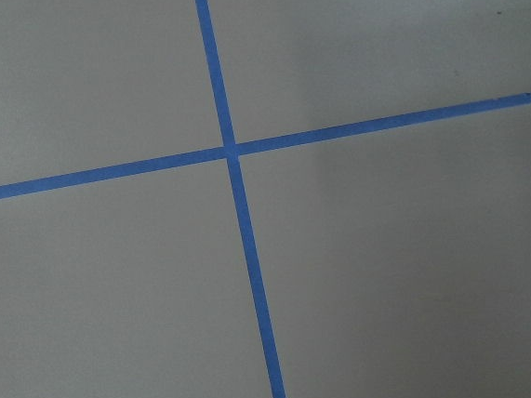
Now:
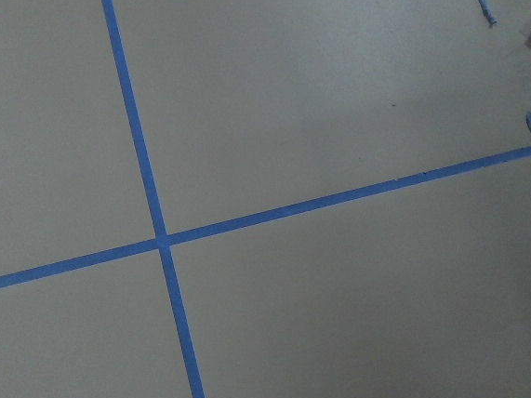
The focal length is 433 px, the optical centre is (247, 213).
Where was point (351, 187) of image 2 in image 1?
[444, 104]
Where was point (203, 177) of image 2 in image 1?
[278, 81]
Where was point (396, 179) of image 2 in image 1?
[495, 98]
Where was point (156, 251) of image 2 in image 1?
[224, 160]
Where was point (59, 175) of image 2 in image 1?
[120, 68]
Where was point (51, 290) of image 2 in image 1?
[110, 194]
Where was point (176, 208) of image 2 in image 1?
[247, 114]
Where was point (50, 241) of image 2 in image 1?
[110, 141]
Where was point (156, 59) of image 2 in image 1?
out of view
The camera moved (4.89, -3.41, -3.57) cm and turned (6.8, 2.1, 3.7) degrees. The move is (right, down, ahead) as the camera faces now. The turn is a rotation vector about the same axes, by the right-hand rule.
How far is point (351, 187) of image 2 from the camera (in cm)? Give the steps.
Match in image 1: (444, 104)
Lens distortion: small
Without the rotation = (444, 104) rotated by (-6.8, -2.1, -3.7) degrees = (415, 147)
Disparity in x = 415 - 351 = 64 px
Pixels from centre = 415 - 247 = 168 px
Depth = (focal length * move right - pixels from centre * move ahead) / disparity = (433 * 4.89 - 168 * (-3.57)) / 64 = (2117.37 - (-599.76)) / 64 = 2717.13 / 64 = 42.5 cm
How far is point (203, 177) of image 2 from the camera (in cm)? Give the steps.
Match in image 1: (278, 81)
Lens distortion: small
Without the rotation = (278, 81) rotated by (-6.8, -2.1, -3.7) degrees = (255, 134)
Disparity in x = 255 - 203 = 52 px
Pixels from centre = 255 - 247 = 8 px
Depth = (focal length * move right - pixels from centre * move ahead) / disparity = (433 * 4.89 - 8 * (-3.57)) / 52 = (2117.37 - (-28.56)) / 52 = 2145.93 / 52 = 41.3 cm
